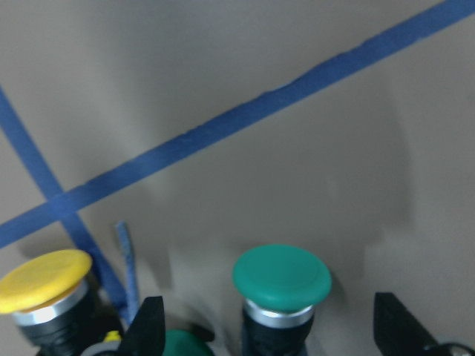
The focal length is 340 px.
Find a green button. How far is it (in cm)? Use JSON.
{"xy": [286, 279], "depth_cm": 13.6}
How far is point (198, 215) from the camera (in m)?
0.161
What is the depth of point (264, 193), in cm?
15.7
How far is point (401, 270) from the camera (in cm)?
16.6
